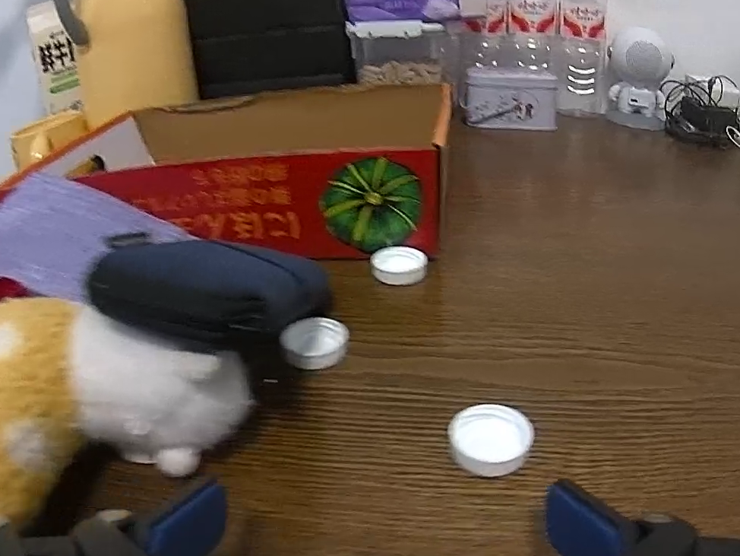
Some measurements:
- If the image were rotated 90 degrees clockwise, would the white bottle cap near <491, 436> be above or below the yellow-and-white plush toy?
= below
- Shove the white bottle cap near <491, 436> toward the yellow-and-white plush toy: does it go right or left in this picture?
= left
